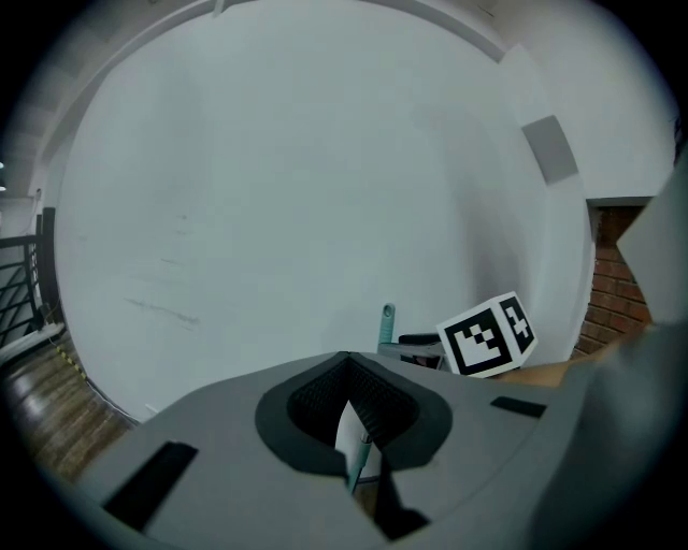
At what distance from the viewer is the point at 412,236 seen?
0.282 meters

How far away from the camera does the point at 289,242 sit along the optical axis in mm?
260

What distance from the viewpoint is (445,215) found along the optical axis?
0.283 meters

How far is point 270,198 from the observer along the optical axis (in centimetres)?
24.4

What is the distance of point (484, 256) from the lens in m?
0.308

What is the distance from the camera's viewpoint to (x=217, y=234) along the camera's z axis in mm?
241

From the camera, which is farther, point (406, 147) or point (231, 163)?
point (406, 147)

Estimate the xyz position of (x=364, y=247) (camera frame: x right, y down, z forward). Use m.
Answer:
(0.034, -0.046, 0.275)

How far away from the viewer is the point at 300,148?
23.4cm

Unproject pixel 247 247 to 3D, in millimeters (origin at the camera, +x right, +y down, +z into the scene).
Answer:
(-166, -46, 252)

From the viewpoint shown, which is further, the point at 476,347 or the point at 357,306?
the point at 357,306

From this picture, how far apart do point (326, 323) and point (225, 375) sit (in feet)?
0.904

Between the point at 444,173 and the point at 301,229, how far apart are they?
0.304m

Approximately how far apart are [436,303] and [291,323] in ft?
0.957

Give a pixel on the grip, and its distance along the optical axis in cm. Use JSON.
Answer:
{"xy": [387, 322], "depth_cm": 30.2}

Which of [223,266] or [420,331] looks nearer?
[223,266]

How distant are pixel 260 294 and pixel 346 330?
0.557 ft

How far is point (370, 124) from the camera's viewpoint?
0.238m
